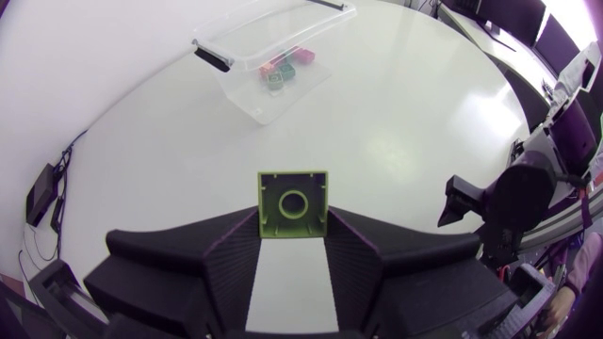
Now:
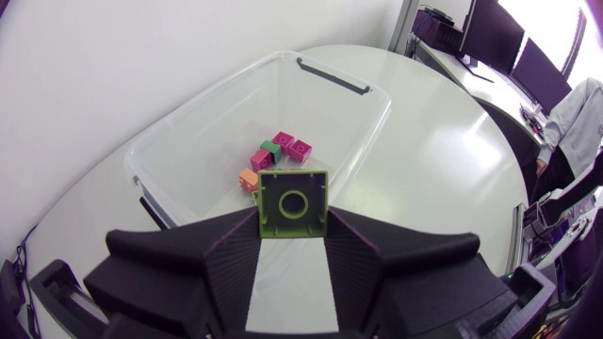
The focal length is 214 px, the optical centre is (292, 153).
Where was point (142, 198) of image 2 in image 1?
[197, 48]
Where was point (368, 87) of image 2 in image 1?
[343, 4]
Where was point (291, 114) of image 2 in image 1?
[301, 31]
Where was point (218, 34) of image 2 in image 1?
out of view
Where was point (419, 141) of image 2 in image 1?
[412, 65]
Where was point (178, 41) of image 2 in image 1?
out of view
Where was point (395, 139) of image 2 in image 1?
[388, 60]
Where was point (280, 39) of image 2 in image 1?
out of view
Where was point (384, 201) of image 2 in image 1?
[369, 94]
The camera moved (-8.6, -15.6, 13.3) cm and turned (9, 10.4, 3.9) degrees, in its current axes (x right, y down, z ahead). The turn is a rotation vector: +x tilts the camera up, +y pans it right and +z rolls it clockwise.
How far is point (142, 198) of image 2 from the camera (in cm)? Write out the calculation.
Match in image 1: (197, 48)
Lens distortion: too large to triangulate
Depth ≈ 15.8 cm
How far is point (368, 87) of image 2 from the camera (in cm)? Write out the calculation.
Match in image 1: (343, 4)
Lens distortion: too large to triangulate
Depth ≈ 26.9 cm
